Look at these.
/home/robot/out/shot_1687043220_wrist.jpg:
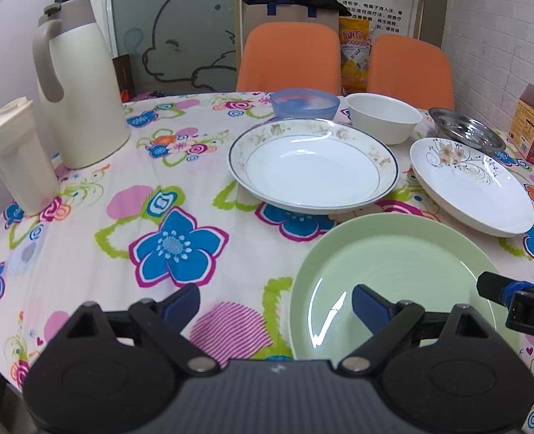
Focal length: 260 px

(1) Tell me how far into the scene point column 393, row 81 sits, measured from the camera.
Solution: 31 inches.
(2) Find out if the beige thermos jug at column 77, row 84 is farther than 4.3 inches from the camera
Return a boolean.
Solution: True
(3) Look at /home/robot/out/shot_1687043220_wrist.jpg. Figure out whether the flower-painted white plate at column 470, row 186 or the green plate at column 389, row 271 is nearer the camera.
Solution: The green plate.
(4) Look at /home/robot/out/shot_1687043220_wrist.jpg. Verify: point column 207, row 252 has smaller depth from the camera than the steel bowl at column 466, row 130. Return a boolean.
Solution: True
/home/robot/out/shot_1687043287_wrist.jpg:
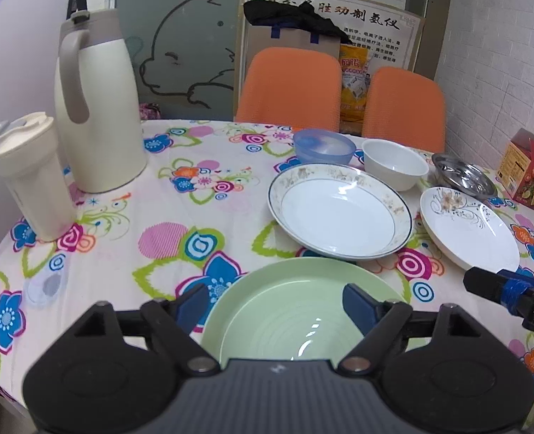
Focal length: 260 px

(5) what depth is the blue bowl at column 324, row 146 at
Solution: 17 inches.
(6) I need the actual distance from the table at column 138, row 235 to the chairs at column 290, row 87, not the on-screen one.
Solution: 31 inches.
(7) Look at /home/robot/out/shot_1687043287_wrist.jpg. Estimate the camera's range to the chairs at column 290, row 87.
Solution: 34 inches.
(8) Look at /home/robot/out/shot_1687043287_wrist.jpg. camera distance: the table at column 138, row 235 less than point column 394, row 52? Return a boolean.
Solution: True
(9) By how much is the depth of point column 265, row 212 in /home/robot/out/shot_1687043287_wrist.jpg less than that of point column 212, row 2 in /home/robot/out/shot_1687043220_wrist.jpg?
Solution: 29 inches.
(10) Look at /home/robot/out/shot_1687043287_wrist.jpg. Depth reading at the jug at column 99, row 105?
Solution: 10 inches.
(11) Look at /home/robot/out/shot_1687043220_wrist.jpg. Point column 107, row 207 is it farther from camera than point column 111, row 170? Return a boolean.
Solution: False
